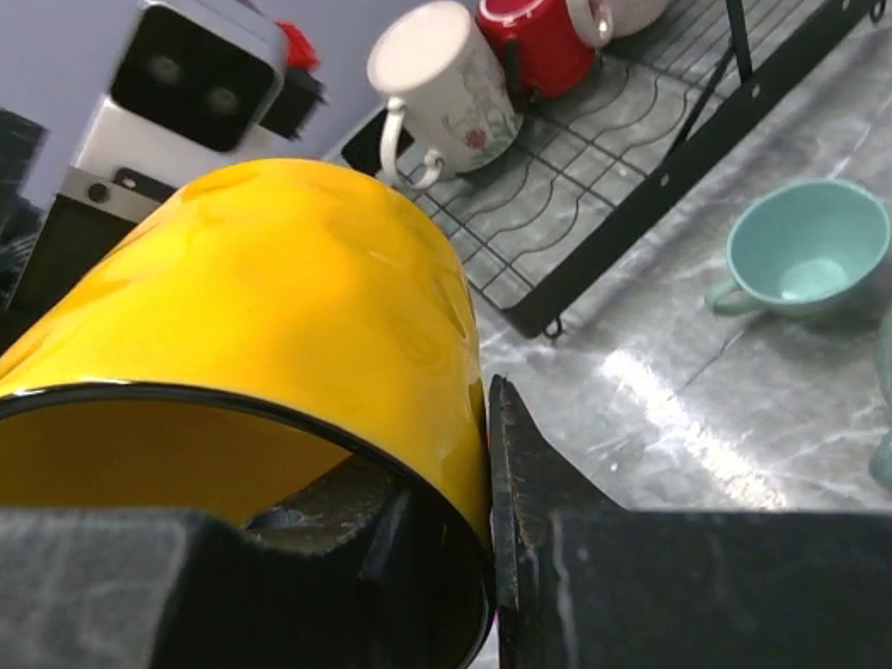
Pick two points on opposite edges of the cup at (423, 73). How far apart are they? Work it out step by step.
Physical span ≈ 14.1 cm
Opposite edges: (401, 17), (463, 170)
Span in the image = √((463 − 401)² + (170 − 17)²) = 165 px
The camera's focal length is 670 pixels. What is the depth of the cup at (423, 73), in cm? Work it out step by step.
Depth = focal length × physical span / span in the image = 670 × 14.1 / 165 = 57.3 cm
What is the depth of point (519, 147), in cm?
64.1
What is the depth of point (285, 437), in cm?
15.0
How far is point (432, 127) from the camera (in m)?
0.576
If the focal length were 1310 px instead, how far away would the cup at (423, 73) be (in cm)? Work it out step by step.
Depth = focal length × physical span / span in the image = 1310 × 14.1 / 165 = 111.9 cm
